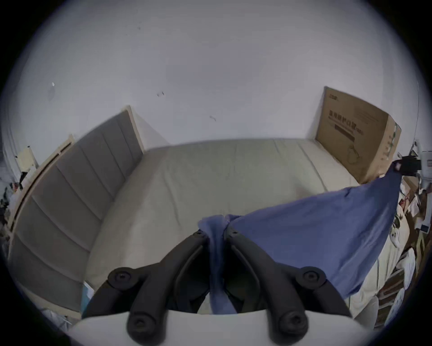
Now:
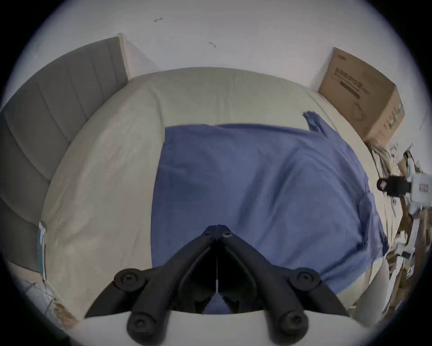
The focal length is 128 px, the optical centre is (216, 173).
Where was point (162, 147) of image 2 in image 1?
hidden
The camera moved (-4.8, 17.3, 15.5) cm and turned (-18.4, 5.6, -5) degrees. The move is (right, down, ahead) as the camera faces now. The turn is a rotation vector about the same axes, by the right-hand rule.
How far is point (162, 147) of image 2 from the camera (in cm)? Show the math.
In image 1: hidden, so can't triangulate
Estimated depth ≈ 24.2 cm
